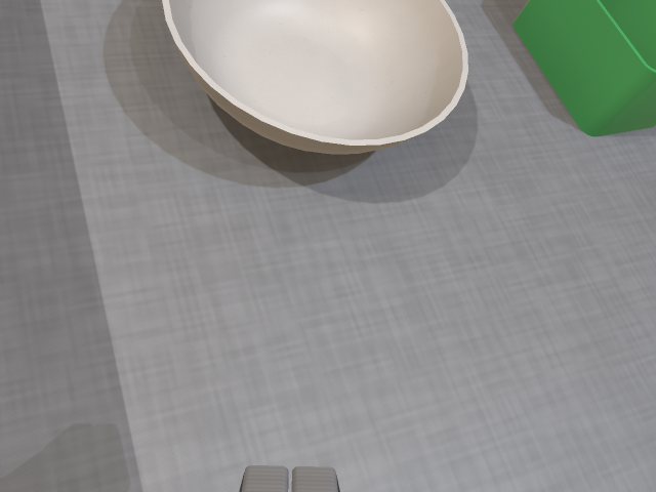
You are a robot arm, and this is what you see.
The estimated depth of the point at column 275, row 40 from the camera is 0.35 m.
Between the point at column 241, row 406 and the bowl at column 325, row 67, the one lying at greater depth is the bowl at column 325, row 67.
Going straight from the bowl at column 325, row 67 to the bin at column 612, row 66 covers 0.16 m.
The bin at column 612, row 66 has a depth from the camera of 0.36 m.
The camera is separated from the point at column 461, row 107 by 0.37 m.
